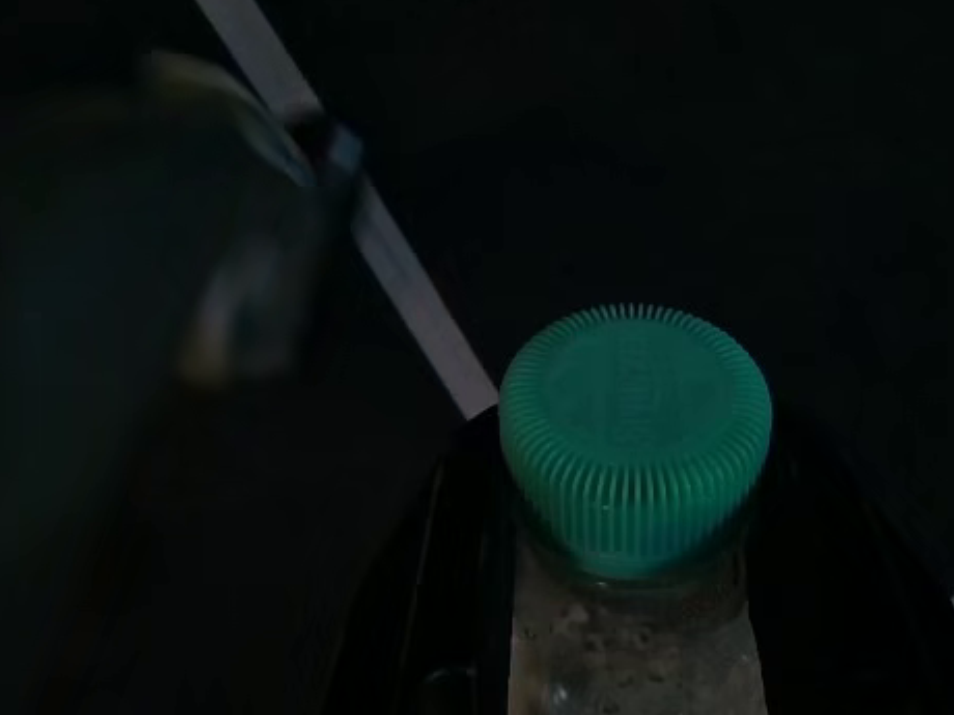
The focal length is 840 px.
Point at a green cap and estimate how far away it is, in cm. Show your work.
Location: (635, 409)
Edges: (635, 305), (635, 579)
Apparent size = 579 - 305 = 274 px
Real size ≈ 3.0 cm
Depth = focal length × real size / apparent size = 840 × 3.0 / 274 = 9.2 cm
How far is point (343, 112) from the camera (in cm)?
55.1
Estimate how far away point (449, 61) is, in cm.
55.4
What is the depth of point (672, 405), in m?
0.086
